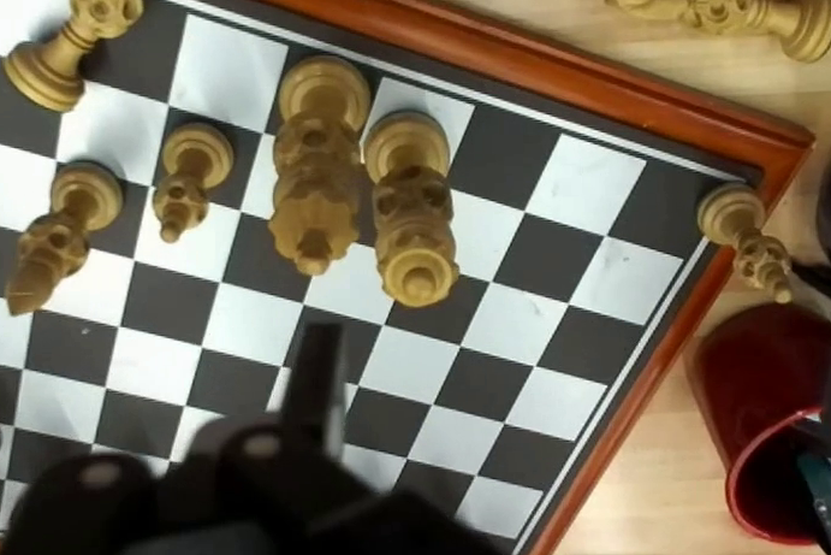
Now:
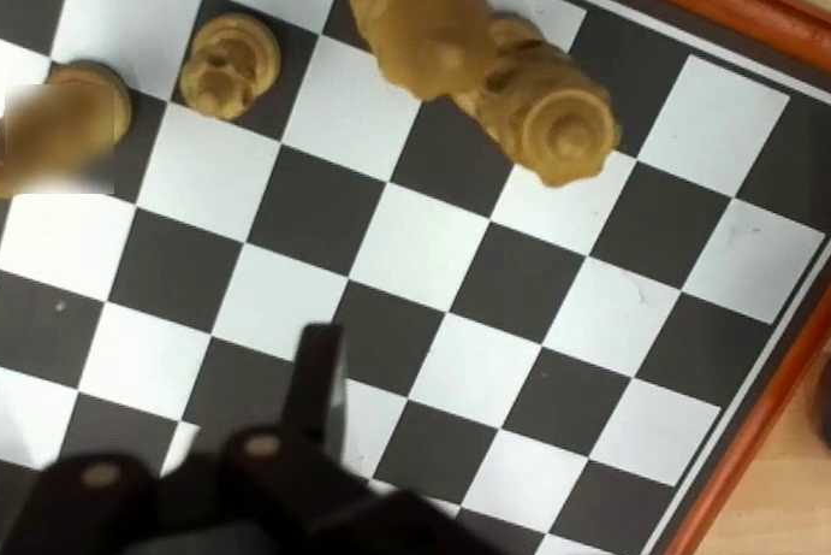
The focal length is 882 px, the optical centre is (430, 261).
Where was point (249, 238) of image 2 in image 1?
[223, 279]
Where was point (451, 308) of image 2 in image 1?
[386, 322]
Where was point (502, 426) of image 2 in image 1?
[434, 403]
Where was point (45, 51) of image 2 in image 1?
[51, 155]
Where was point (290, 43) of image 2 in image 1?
[239, 142]
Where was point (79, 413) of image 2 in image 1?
[109, 403]
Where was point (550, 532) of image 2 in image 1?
[478, 475]
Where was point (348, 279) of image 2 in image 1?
[303, 305]
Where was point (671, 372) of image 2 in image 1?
[565, 362]
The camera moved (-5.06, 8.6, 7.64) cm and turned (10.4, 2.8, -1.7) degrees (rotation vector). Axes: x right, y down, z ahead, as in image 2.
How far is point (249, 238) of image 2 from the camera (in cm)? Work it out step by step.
In image 1: (223, 279)
Lens distortion: small
Without the rotation = (223, 279) rotated by (-10.4, -2.8, 1.7) degrees = (169, 436)
Shift in y = 436 − 238 = 198 px
Pixels from centre = 436 − 261 = 175 px
Depth = (focal length × move down − pixels from centre × move ahead) ÷ shift = (882 × 8.6 − 175 × 7.64) ÷ 198 = (7585.2 − 1337) ÷ 198 = 6248.2 ÷ 198 = 31.6 cm
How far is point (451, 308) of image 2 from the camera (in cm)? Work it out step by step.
In image 1: (386, 322)
Lens distortion: small
Without the rotation = (386, 322) rotated by (-10.4, -2.8, 1.7) degrees = (336, 485)
Shift in y = 485 − 308 = 177 px
Pixels from centre = 485 − 261 = 224 px
Depth = (focal length × move down − pixels from centre × move ahead) ÷ shift = (882 × 8.6 − 224 × 7.64) ÷ 177 = (7585.2 − 1711.36) ÷ 177 = 5873.84 ÷ 177 = 33.2 cm
